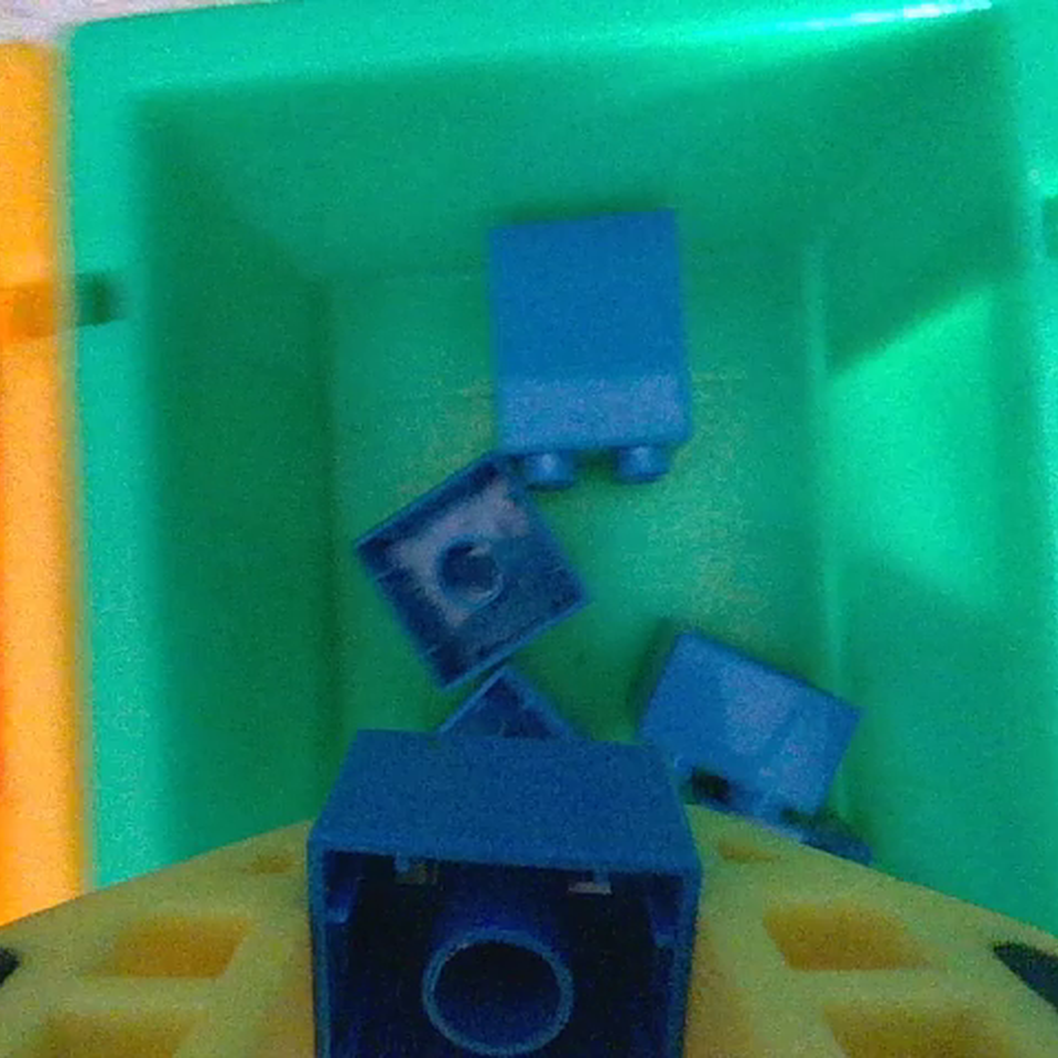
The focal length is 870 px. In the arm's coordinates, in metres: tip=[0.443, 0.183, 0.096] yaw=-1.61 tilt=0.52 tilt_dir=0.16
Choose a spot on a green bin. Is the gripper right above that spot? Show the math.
Green bin: pixel (933, 331)
Going straight down, the gripper lands at: (496, 858)
Offset right in the image ≈ 0.057 m
Offset up in the image ≈ 0.063 m
Image right, in the arm's axes = (cos(yaw), sin(yaw)) = (cos(-1.61), sin(-1.61)) = (-0.039, -0.999)
Image up, in the arm's axes = (-sin(yaw), cos(yaw)) = (0.999, -0.039)
Move = offset right × image right + offset up × image up = 0.057 × (-0.039, -0.999) + 0.063 × (0.999, -0.039) = (0.061, -0.059) m
New position = tip + move = (0.443, 0.183) + (0.061, -0.059) = (0.504, 0.124) m
Length of the move = √(0.061² + (-0.059)²) = 0.085 m
Lined up (within 0.02 m)? 0.085 ≥ 0.02, so no
